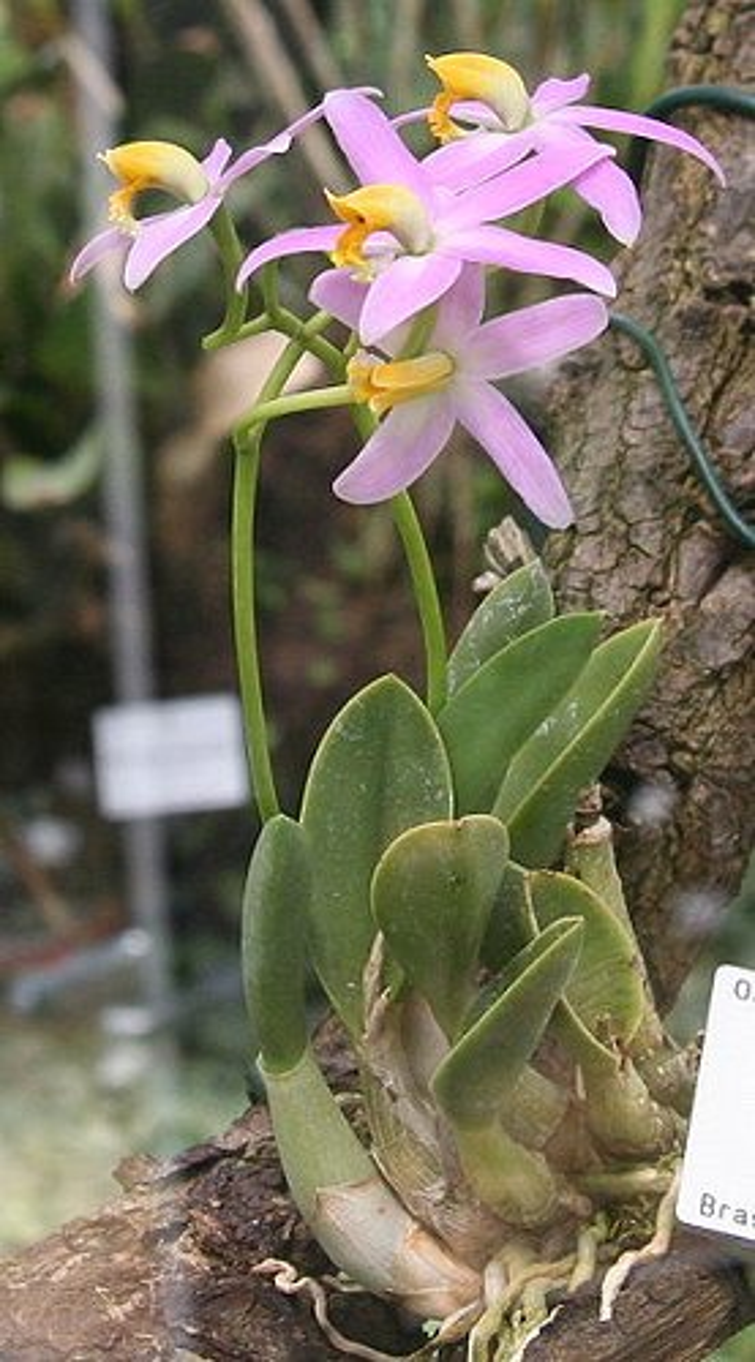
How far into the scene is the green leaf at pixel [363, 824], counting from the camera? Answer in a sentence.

Seen from the camera, the green leaf at pixel [363, 824] lies at a depth of 467 millimeters.

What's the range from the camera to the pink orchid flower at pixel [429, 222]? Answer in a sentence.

From the lens, the pink orchid flower at pixel [429, 222] is about 447 millimeters away.

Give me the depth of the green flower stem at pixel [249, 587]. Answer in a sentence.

Relative to the camera, the green flower stem at pixel [249, 587] sits at a depth of 480 millimeters.

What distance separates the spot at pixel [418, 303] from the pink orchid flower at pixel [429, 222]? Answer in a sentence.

In the real scene, the spot at pixel [418, 303] and the pink orchid flower at pixel [429, 222] are separated by 15 millimeters, point to point.

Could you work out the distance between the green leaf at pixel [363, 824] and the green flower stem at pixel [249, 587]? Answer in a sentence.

The distance of the green leaf at pixel [363, 824] from the green flower stem at pixel [249, 587] is about 43 millimeters.

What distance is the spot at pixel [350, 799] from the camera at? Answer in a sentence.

Along the camera's viewing axis, the spot at pixel [350, 799] is 467 millimeters out.

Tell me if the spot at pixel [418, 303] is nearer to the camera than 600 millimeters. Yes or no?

yes

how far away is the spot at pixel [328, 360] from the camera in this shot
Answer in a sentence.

Measured from the camera, the spot at pixel [328, 360] is 459 millimeters away.

